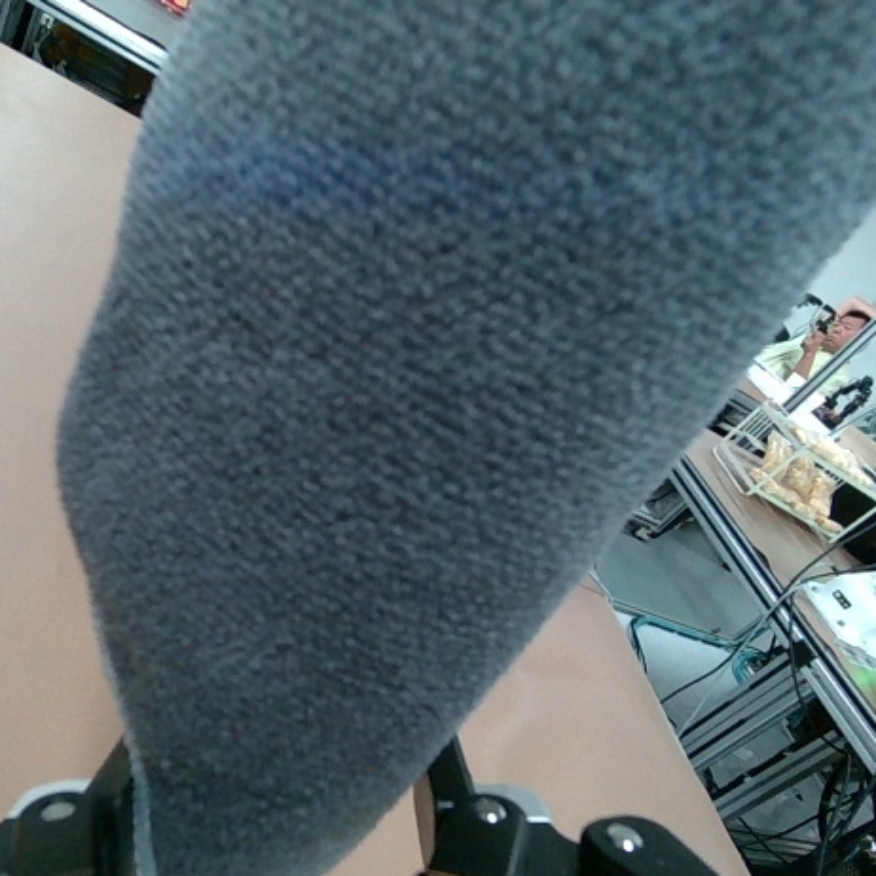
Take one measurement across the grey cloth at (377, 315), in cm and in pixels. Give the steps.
Real span ≈ 7.4 cm
Opposite edges: (141, 131), (629, 511)
Span in pixels = √((629 − 141)² + (511 − 131)²) = 619 px
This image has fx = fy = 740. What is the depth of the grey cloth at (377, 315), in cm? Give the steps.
Depth = focal length × real span / span in pixels = 740 × 7.4 / 619 = 8.8 cm
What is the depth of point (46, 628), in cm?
48.9
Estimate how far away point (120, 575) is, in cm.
10.3
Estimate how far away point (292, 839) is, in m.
0.114
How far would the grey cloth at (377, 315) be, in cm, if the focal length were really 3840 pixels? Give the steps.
Depth = focal length × real span / span in pixels = 3840 × 7.4 / 619 = 45.9 cm
